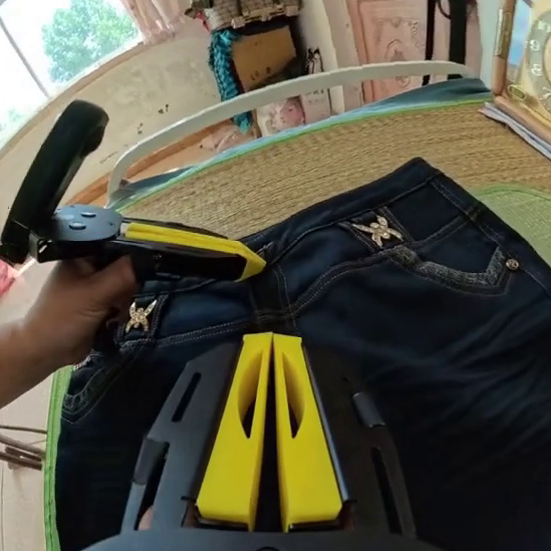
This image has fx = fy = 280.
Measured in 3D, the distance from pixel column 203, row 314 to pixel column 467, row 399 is 31 centimetres.
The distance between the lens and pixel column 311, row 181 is 52 centimetres.
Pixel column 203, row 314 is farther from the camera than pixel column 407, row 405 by 15 centimetres.
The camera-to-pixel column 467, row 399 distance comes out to 20 centimetres.
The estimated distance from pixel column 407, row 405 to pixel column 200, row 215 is 48 centimetres.
